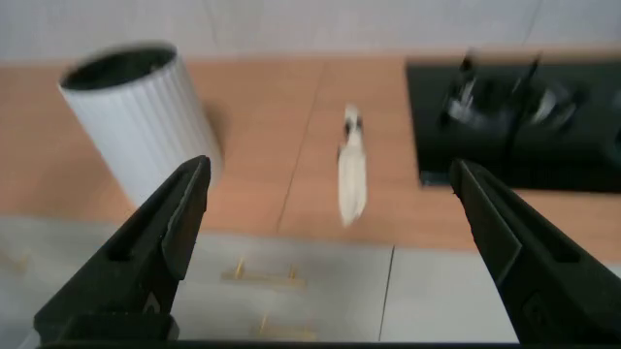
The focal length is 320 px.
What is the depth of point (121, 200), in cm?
51.9
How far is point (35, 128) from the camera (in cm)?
71.7
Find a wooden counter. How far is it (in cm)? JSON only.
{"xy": [261, 107], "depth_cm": 67.5}
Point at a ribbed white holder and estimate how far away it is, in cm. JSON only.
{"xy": [140, 122], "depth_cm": 38.7}
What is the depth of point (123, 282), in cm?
7.2
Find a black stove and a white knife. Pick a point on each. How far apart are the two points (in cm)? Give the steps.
Black stove: at (525, 126), depth ≈ 54.5 cm
White knife: at (352, 167), depth ≈ 50.2 cm
Gap across the image ≈ 31.2 cm
Depth gap = 54.5 - 50.2 = 4.3 cm
Distance = √(gap across the image² + depth gap²) = √(31.2² + 4.3²) = 31.5 cm
